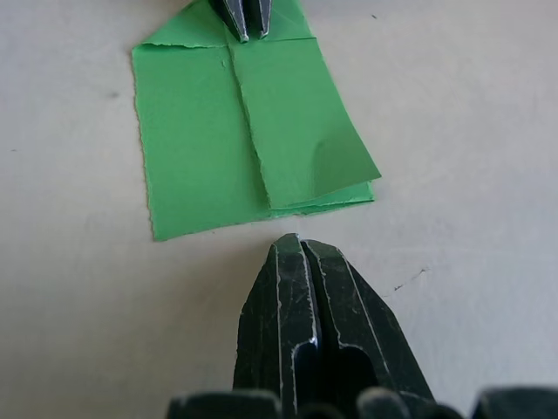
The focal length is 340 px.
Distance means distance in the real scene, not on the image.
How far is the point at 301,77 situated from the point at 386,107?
0.034 meters

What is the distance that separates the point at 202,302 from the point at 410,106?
98 mm

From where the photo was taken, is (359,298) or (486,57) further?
(486,57)

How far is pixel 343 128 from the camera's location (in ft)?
0.398

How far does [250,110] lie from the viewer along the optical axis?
11.9cm

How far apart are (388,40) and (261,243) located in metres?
0.098

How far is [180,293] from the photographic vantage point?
0.091m

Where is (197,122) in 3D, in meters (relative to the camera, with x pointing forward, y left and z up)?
(0.116, 0.028, 0.029)

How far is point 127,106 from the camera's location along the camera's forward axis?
11.2 cm

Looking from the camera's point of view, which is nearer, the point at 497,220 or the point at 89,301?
the point at 89,301

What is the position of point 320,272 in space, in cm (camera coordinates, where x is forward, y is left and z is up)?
(7.7, -0.9, -1.5)

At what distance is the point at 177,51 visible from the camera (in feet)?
0.416

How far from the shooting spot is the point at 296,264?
0.260ft

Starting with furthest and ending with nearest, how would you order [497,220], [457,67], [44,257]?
[457,67] > [497,220] > [44,257]

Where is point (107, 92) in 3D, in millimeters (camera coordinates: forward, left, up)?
(113, 58, 38)

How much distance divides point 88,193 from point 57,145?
20mm

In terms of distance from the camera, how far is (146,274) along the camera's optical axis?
0.302 feet

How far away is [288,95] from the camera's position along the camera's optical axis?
12.4 cm

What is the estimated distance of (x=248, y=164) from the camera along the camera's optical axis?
112 millimetres

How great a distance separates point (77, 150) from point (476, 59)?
15.4 cm

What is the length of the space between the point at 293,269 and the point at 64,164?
0.077 metres

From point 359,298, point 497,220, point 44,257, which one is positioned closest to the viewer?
point 359,298

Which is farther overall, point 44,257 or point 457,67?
point 457,67
